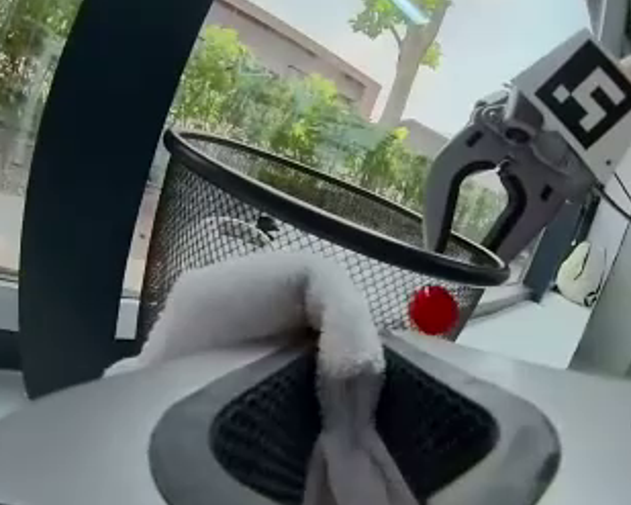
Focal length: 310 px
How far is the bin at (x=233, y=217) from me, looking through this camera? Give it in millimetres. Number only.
143
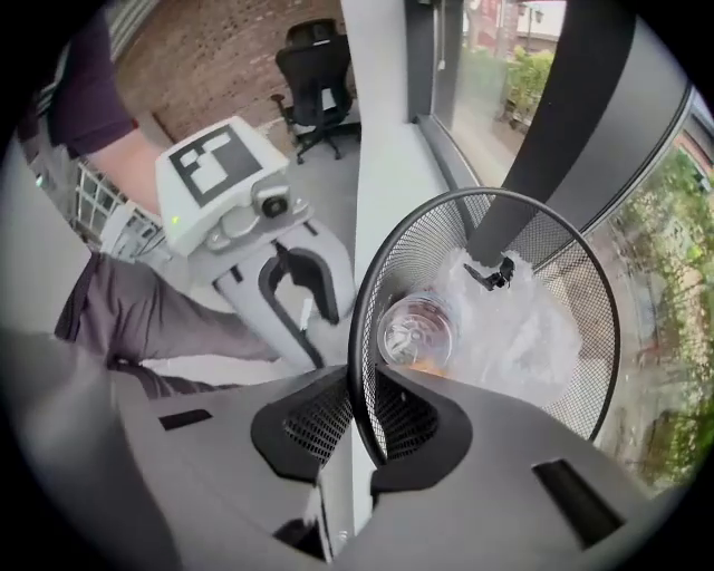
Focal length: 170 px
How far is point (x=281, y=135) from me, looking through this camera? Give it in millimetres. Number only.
1167
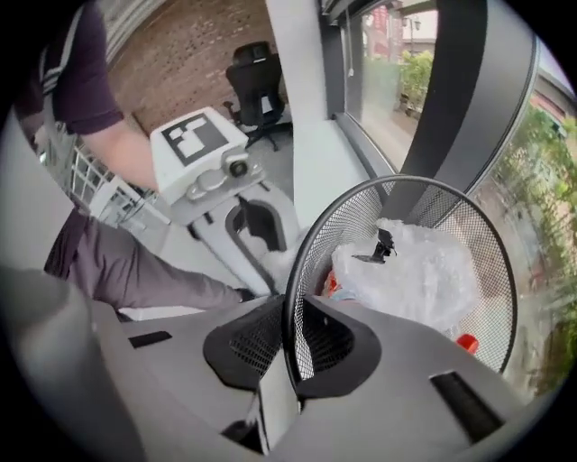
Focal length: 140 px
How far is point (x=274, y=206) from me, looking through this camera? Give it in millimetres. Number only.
136
